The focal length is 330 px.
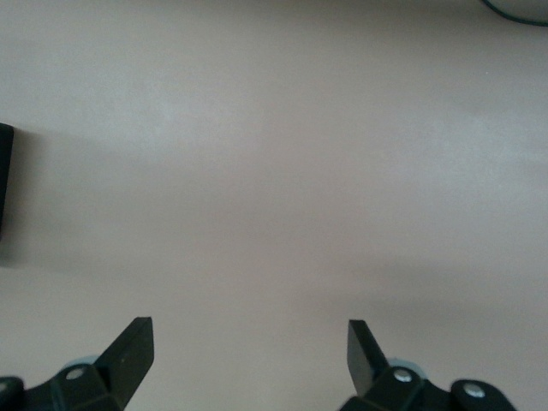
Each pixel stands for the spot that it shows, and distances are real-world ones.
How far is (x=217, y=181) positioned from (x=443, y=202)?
0.39 metres

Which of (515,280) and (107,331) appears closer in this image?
(515,280)

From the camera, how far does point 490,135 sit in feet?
1.80

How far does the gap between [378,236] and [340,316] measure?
15.7 cm

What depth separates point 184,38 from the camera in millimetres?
557

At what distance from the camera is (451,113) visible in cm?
55.1

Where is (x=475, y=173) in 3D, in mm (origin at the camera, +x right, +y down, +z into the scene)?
(337, -57, 556)

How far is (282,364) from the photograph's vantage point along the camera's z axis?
59.9 centimetres

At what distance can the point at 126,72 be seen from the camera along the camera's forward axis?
1.854ft

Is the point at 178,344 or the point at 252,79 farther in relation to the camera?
the point at 178,344

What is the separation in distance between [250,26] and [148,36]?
174 millimetres

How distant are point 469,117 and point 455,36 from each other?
135mm

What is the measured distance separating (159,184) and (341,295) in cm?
37.5

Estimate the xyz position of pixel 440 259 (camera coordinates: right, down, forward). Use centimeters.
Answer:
(28.4, 9.2, 57.0)

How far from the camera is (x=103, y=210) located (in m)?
0.59

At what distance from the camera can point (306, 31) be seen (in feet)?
1.80

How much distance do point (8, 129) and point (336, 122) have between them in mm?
560

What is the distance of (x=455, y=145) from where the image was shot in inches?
21.82

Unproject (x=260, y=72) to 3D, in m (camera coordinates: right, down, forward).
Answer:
(-0.026, -0.227, 0.558)

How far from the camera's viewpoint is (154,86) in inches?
22.28
